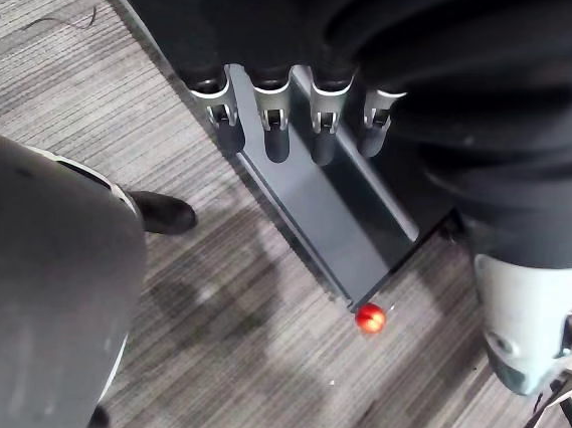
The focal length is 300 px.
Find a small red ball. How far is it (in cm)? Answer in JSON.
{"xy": [371, 321], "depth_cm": 64.6}
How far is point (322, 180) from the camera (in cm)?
50.4
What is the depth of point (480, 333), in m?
0.831
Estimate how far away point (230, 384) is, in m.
0.595
